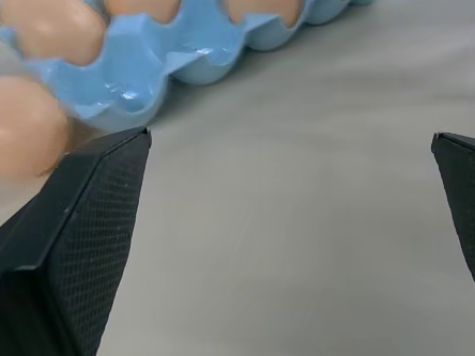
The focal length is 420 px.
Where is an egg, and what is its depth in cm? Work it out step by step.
Position in the image: (12, 124)
Endpoints: (12, 77), (12, 178)
Size in the image = 178 - 77 = 101 px
Actual size ≈ 4.3 cm
Depth = focal length * actual size / size in the image = 420 * 4.3 / 101 = 17.9 cm
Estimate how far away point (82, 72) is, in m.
0.201
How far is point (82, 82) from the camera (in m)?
0.199
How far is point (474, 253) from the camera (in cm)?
8.4
